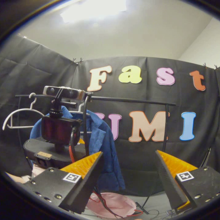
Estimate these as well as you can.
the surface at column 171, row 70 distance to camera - 31.6 inches
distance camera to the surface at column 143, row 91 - 33.4 inches
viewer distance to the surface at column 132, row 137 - 31.4 inches
